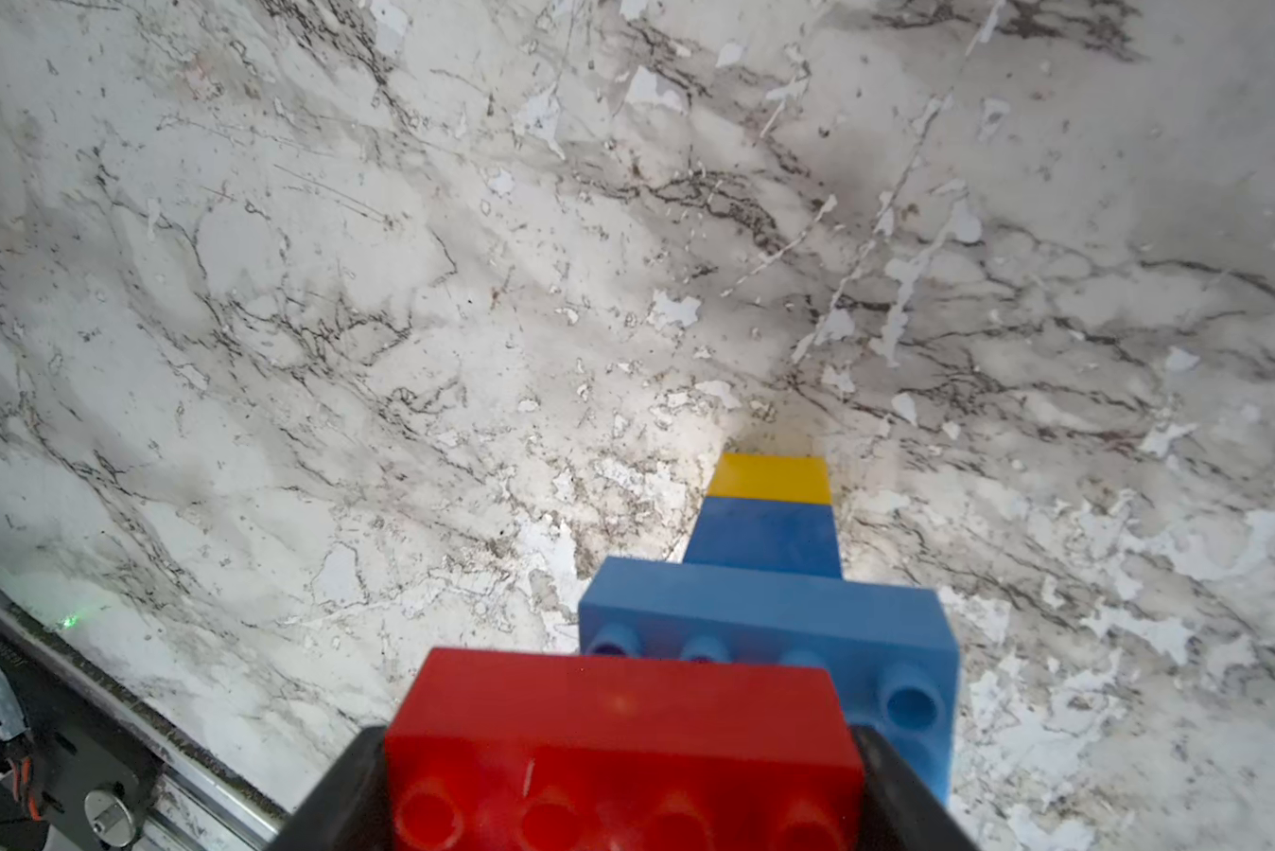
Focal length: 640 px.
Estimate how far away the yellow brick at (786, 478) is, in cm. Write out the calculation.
Actual size ≈ 3.2 cm
Edge pixels: (714, 473), (829, 482)
Size in the image = √((829 − 714)² + (482 − 473)²) = 115 px
Distance from the camera = focal length × actual size / size in the image = 640 × 3.2 / 115 = 17.8 cm
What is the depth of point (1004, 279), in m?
0.170
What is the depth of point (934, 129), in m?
0.168
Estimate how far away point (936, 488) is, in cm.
18.5
